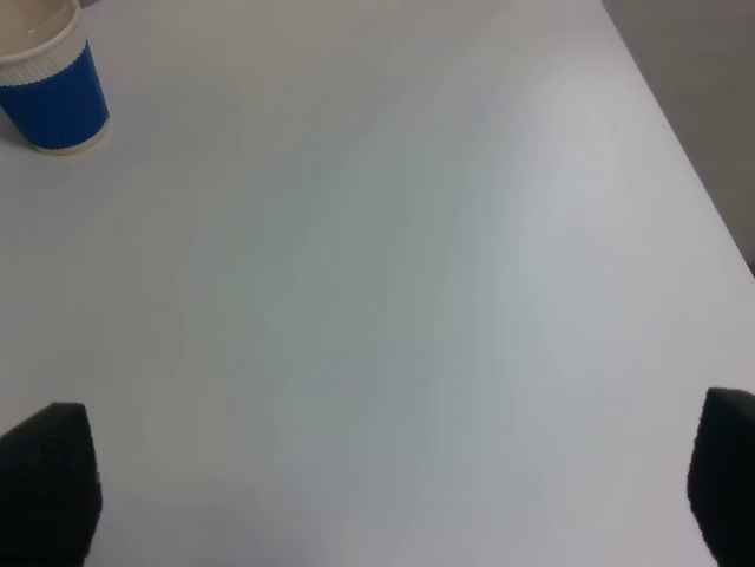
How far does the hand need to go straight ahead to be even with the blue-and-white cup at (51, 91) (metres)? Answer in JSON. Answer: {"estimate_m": 0.345}
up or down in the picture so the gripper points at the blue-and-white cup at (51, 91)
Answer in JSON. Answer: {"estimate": "up"}
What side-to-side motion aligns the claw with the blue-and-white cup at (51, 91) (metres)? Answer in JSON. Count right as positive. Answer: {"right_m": -0.198}
